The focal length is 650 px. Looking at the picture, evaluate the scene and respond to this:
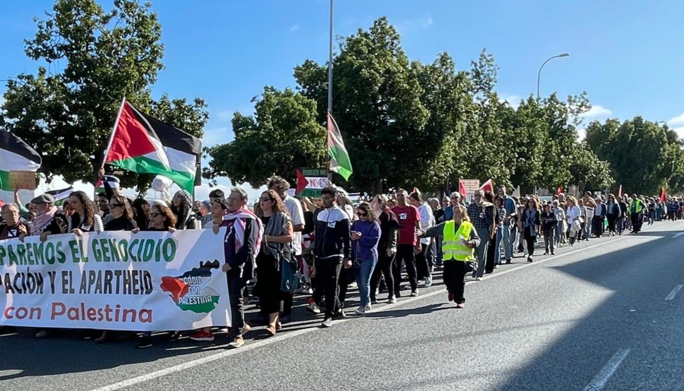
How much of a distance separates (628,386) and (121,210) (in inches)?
236

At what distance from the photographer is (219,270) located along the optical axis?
745 cm

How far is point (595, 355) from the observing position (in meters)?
6.78

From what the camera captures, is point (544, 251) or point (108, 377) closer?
point (108, 377)

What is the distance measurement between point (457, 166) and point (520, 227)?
1703 centimetres

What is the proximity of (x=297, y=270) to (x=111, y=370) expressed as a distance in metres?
2.81

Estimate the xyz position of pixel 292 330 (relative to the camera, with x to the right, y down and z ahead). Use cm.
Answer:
(-63, 172, 829)

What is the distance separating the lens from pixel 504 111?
4647 centimetres

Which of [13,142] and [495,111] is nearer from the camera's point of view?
[13,142]

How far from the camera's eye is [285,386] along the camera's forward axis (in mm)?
5715

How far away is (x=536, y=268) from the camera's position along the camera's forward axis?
15.2 metres

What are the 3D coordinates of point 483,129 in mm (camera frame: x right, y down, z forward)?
(8607, -4048, 39625)

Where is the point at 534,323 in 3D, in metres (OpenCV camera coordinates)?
(2.50, 1.67, 8.47)

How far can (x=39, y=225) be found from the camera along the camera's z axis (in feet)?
27.6

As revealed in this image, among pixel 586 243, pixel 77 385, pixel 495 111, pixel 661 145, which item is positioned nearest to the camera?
pixel 77 385

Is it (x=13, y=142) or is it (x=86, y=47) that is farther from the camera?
(x=86, y=47)

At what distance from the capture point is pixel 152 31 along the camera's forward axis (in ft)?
79.5

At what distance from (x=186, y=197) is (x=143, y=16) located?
662 inches

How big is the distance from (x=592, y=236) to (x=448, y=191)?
1143 cm

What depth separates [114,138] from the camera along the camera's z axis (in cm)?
890

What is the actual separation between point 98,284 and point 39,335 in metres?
1.07

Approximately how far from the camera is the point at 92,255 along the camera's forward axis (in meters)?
7.90

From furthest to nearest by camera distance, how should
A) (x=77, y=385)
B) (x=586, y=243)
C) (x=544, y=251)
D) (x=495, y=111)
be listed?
(x=495, y=111)
(x=586, y=243)
(x=544, y=251)
(x=77, y=385)
